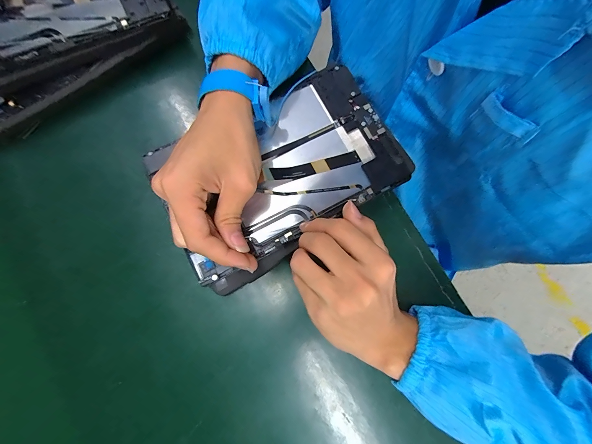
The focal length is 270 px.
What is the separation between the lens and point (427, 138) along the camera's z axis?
288 mm

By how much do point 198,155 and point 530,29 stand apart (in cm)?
22.0

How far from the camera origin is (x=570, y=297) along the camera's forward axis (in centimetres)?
102.2

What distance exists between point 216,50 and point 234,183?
0.125 m

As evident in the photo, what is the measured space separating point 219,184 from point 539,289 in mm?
1278

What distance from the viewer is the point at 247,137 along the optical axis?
0.732 feet

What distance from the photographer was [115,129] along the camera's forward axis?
314mm

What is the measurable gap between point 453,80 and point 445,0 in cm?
5.8

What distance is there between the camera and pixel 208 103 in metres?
0.233

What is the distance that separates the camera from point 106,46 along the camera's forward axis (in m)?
0.284

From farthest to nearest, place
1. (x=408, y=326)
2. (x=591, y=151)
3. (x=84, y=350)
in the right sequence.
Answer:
(x=84, y=350) > (x=408, y=326) > (x=591, y=151)

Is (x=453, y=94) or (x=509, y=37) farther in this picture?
(x=453, y=94)

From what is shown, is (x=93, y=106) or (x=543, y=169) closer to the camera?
(x=543, y=169)

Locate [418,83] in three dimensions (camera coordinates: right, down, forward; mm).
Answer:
(115, -130, 252)

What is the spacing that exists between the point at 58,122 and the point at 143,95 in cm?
9.2

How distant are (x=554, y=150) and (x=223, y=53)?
261mm

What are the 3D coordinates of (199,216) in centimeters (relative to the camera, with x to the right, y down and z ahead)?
(-7.2, -0.4, 20.1)

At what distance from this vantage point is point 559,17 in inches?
5.44

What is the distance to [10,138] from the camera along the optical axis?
0.930 ft

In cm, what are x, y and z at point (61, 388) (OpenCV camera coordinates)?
(-32.9, 23.4, 37.7)

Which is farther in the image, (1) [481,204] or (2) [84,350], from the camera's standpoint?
(2) [84,350]

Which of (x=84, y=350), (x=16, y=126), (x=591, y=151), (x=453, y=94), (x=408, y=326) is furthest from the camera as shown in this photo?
(x=84, y=350)

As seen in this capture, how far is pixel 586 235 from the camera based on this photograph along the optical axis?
18.4 cm
